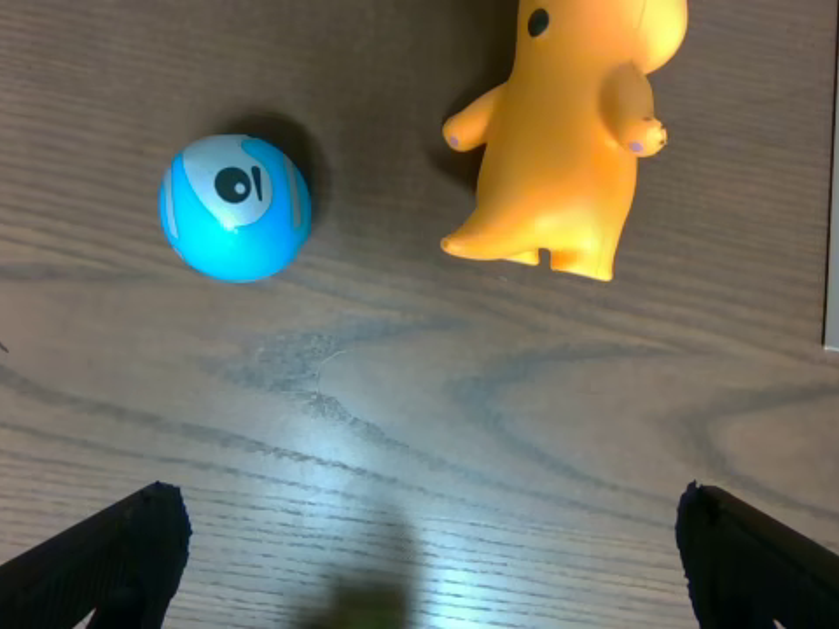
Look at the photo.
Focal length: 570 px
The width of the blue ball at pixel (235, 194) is 6 cm.
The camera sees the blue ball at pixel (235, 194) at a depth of 20 cm.
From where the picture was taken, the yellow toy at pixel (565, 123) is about 21 cm away.
